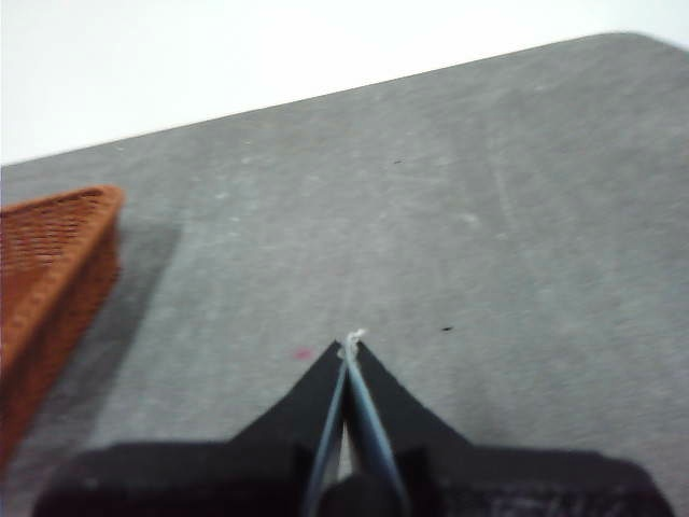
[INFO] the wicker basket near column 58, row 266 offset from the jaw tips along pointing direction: 17 centimeters
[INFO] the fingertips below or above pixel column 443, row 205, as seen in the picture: Below
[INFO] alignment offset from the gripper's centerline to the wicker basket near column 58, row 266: Left by 19 centimeters, then down by 4 centimeters
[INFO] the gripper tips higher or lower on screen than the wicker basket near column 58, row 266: Lower
